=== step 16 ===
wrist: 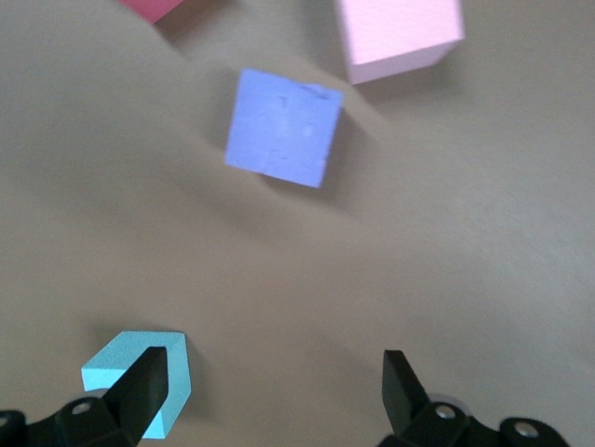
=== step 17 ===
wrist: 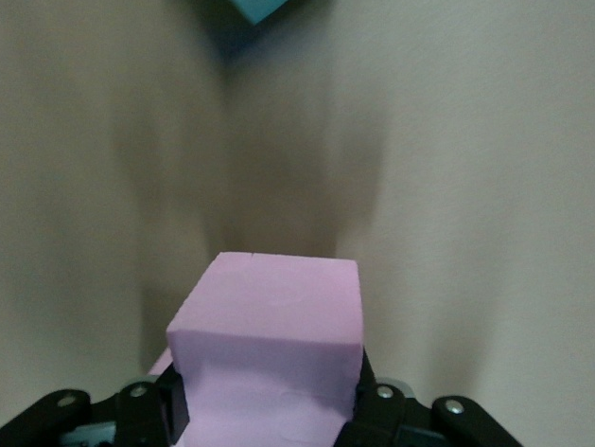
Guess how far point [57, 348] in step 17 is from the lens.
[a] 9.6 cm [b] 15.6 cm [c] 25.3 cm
c
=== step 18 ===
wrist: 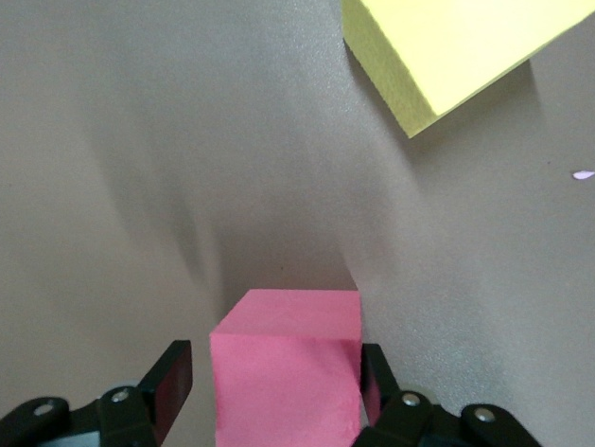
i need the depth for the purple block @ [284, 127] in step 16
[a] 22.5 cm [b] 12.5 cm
a
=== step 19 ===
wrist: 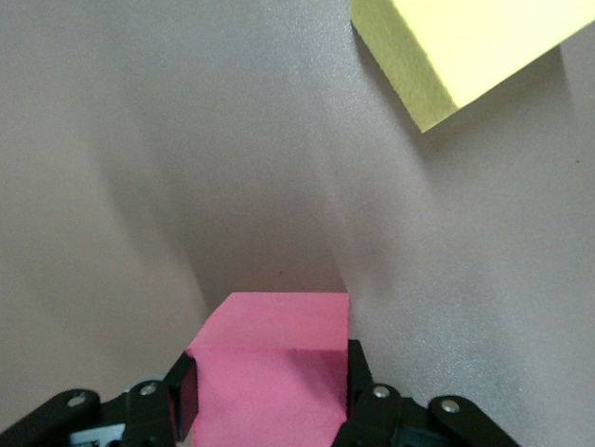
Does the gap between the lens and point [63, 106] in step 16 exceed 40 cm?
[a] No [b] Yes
a
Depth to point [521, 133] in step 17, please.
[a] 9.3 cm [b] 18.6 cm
b
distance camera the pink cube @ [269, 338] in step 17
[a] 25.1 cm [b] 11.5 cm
b
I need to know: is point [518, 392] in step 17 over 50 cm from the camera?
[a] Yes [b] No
b
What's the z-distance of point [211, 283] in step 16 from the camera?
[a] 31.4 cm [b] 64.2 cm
a
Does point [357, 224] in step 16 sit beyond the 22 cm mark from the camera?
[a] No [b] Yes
b
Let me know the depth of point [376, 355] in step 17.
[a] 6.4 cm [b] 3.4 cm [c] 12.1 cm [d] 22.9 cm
d
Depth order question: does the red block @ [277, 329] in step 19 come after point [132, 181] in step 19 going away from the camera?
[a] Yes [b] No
b
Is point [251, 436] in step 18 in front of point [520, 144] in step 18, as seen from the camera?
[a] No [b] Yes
b
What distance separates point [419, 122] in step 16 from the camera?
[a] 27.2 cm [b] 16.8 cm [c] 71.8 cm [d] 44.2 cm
a
